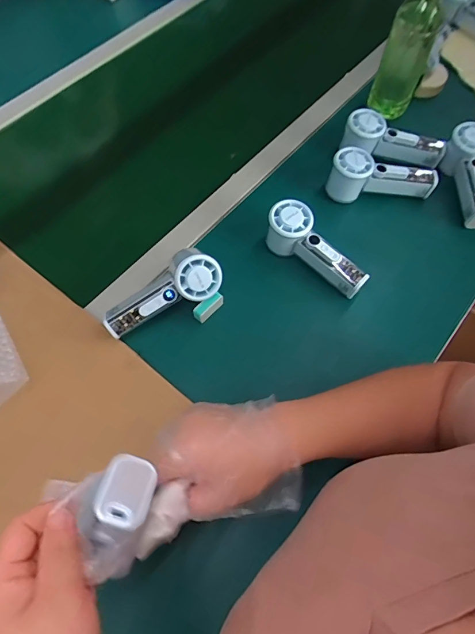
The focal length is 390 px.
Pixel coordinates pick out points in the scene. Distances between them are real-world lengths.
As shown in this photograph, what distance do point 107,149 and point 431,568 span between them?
54.84 inches

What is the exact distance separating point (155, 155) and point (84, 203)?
31.1cm

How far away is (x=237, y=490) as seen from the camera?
297mm

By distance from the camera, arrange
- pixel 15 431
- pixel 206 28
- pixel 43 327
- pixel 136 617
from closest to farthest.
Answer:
pixel 136 617
pixel 15 431
pixel 43 327
pixel 206 28

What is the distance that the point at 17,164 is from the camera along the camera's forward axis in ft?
4.015

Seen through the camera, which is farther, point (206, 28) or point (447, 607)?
point (206, 28)

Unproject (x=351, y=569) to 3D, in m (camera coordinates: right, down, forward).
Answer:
(0.072, 0.159, 0.245)

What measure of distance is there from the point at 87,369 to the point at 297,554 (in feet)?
1.022

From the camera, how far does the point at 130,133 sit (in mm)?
1318

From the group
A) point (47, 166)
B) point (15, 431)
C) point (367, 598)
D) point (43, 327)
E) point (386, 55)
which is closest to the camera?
point (367, 598)

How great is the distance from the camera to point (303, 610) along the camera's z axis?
241 mm

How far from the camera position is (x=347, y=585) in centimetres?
23.9

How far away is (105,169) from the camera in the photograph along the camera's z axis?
4.480 feet

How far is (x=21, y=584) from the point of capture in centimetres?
23.0

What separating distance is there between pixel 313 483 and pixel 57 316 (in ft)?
1.188

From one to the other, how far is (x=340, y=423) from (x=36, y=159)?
1.302m

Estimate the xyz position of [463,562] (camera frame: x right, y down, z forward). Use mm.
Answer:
(124, 134, 212)

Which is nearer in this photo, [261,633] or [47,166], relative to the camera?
[261,633]

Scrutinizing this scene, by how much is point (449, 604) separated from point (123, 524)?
7.15 inches

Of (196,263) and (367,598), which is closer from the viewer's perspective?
(367,598)

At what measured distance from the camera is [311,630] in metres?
0.229

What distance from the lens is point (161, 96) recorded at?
123.1cm

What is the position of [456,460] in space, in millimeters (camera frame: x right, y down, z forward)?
(150, 98, 266)
